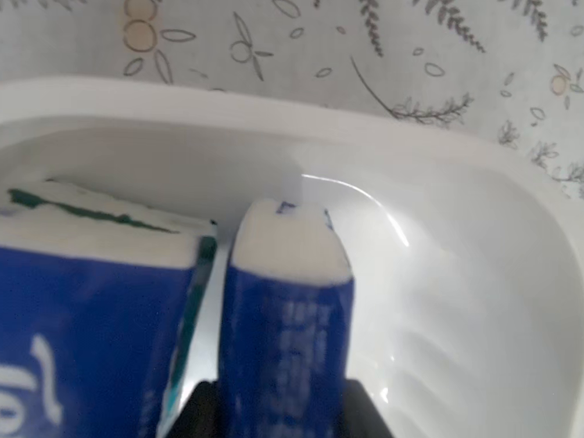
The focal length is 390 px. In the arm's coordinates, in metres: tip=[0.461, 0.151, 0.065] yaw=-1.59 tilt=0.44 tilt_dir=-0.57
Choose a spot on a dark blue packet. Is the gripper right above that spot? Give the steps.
Dark blue packet: pixel (285, 313)
Going straight down, the gripper lands at: (278, 400)
Error right in the image ≈ -0.004 m
Error up in the image ≈ 0.028 m
Image right, in the arm's axes = (cos(yaw), sin(yaw)) = (cos(-1.59), sin(-1.59)) = (-0.019, -1.000)
Image up, in the arm's axes = (-sin(yaw), cos(yaw)) = (1.000, -0.019)
Move = error right × image right + error up × image up = -0.004 × (-0.019, -1.000) + 0.028 × (1.000, -0.019) = (0.028, 0.003) m
New position = tip + move = (0.461, 0.151) + (0.028, 0.003) = (0.489, 0.154) m
Length of the move = √(0.028² + 0.003²) = 0.028 m
Lined up (within 0.02 m)? 0.028 ≥ 0.02, so no
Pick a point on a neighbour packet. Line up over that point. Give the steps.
Neighbour packet: pixel (38, 313)
Going straight down, the gripper lands at: (278, 400)
Error right in the image ≈ -0.046 m
Error up in the image ≈ 0.032 m
Image right, in the arm's axes = (cos(yaw), sin(yaw)) = (cos(-1.59), sin(-1.59)) = (-0.019, -1.000)
Image up, in the arm's axes = (-sin(yaw), cos(yaw)) = (1.000, -0.019)
Move = error right × image right + error up × image up = -0.046 × (-0.019, -1.000) + 0.032 × (1.000, -0.019) = (0.033, 0.045) m
New position = tip + move = (0.461, 0.151) + (0.033, 0.045) = (0.494, 0.196) m
Length of the move = √(0.033² + 0.045²) = 0.056 m
Already lined up (within 0.02 m)? 0.056 ≥ 0.02, so no
